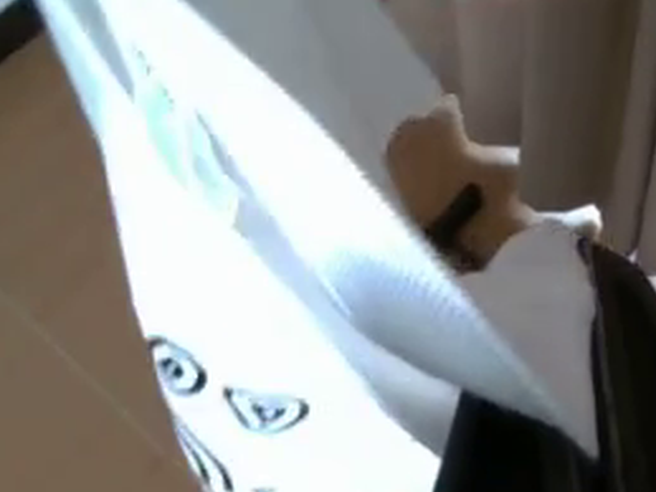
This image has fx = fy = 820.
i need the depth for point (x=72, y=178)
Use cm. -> The depth of point (x=72, y=178) is 184 cm.
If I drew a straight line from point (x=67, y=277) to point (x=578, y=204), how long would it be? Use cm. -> The segment joining point (x=67, y=277) and point (x=578, y=204) has a length of 99 cm.
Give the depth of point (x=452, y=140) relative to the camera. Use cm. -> The camera's distance to point (x=452, y=140) comes out to 164 cm.
